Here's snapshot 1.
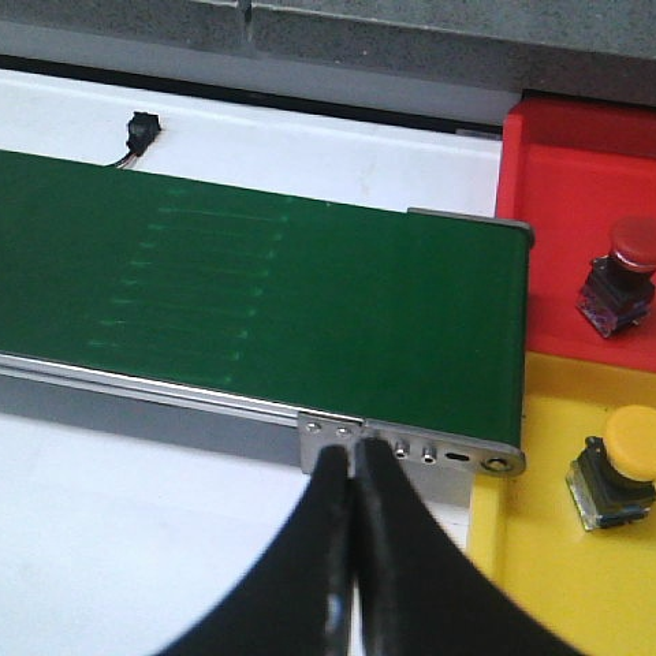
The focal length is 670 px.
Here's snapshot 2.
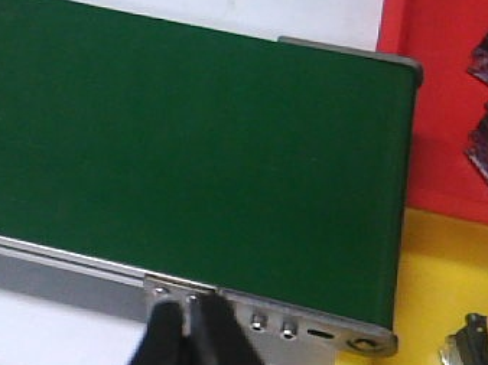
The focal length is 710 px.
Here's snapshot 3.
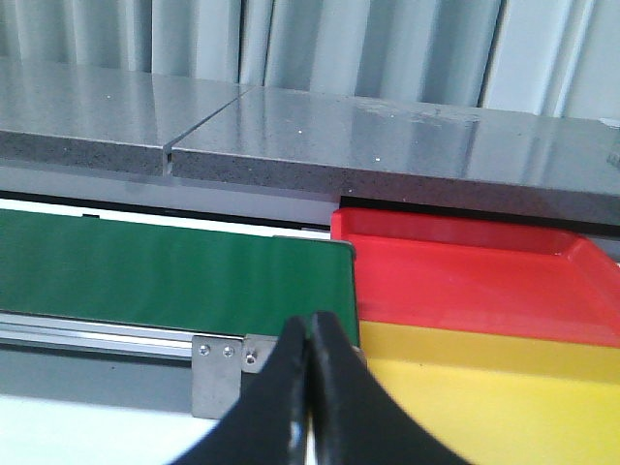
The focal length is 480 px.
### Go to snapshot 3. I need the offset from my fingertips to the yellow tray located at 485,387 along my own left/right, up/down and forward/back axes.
Right: 13.8 centimetres, down: 18.7 centimetres, forward: 21.5 centimetres.

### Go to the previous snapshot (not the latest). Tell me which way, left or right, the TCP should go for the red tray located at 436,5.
Right.

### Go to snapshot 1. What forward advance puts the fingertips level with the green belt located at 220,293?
Around 25.9 centimetres.

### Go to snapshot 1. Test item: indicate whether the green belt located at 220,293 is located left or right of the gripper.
Left.

